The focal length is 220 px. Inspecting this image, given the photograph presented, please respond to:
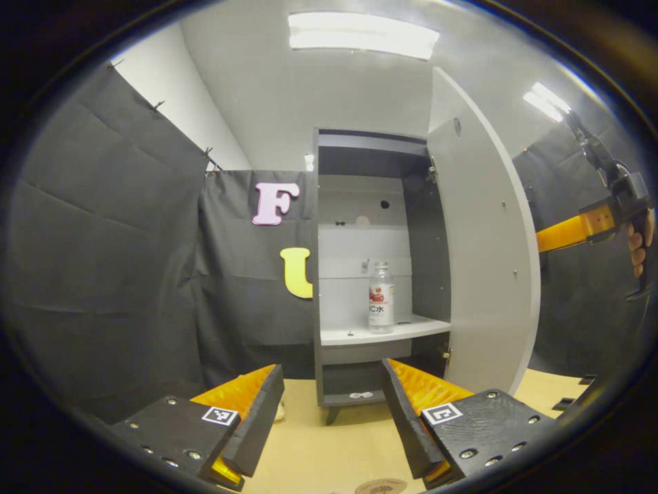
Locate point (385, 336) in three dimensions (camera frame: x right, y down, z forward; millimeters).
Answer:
(147, 262, 511)

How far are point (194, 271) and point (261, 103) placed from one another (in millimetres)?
2573

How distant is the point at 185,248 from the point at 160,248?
208 mm

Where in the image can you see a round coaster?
[380, 486]

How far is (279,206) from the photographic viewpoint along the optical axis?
1.45 m

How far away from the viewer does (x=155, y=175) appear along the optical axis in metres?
0.82

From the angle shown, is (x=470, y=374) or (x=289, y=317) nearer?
(x=470, y=374)

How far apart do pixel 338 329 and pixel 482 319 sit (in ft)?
1.32

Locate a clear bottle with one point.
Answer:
(380, 298)

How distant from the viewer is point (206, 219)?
121.9cm

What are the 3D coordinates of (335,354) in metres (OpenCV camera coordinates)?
(0.024, 0.428, 0.686)

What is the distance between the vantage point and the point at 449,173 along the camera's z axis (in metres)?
0.53

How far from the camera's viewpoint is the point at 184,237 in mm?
1078

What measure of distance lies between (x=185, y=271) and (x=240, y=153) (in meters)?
2.86

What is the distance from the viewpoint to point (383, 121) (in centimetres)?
254.0

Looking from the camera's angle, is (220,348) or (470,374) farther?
(220,348)

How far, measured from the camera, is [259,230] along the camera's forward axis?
1336mm

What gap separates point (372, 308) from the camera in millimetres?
549

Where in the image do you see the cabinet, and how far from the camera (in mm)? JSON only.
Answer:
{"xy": [367, 205], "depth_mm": 875}

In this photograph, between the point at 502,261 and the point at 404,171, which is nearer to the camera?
the point at 502,261
